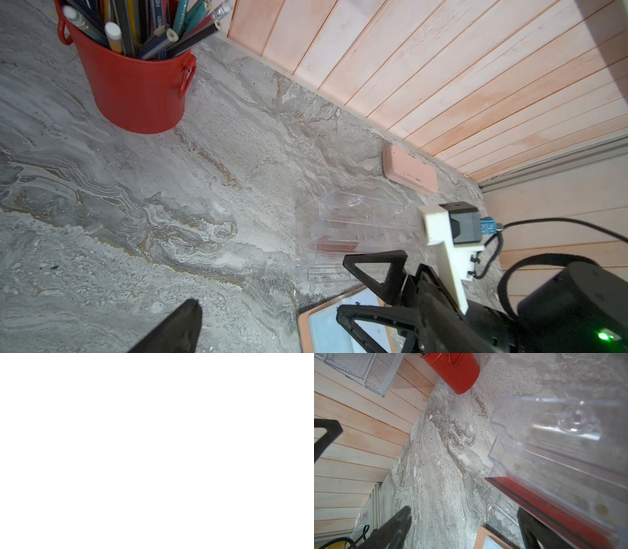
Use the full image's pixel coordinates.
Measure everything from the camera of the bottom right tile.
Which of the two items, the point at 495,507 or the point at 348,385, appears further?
the point at 348,385

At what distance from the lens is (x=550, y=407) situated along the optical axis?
0.154m

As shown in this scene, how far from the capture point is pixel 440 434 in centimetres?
31.2

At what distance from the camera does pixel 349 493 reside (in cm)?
48.3

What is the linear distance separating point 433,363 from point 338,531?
81.4 cm

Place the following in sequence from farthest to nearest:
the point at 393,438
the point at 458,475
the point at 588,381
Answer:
1. the point at 393,438
2. the point at 458,475
3. the point at 588,381

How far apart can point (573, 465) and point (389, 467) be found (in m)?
0.632

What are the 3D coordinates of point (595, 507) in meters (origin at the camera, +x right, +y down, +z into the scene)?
(0.126, 0.052, 0.106)

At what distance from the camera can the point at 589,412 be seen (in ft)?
0.418

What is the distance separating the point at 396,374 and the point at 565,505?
0.536 metres

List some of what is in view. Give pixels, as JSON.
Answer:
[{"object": "red card", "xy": [552, 510]}]

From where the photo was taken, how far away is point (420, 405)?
0.470 meters

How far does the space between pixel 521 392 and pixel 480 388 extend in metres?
0.104

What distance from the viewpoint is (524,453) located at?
0.158 m

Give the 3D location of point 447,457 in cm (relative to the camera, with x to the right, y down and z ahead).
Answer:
(-4.1, 1.7, 26.4)

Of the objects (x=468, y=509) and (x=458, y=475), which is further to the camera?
(x=458, y=475)

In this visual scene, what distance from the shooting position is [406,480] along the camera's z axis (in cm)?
35.5

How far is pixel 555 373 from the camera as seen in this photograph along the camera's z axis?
164mm
